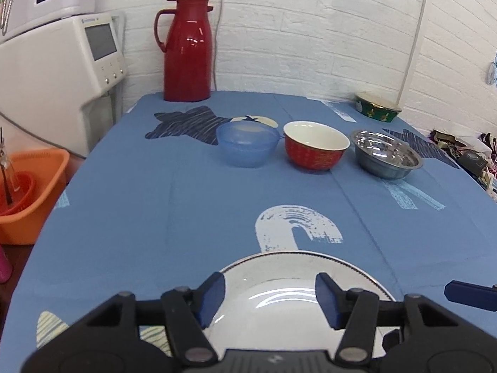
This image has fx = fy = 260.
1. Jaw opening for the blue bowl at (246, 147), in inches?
3.7 inches.
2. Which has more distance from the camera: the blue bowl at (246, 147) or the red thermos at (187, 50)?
The red thermos.
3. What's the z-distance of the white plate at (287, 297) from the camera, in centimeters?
21.5 centimeters.
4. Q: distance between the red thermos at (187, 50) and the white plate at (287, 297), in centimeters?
64.0 centimeters.
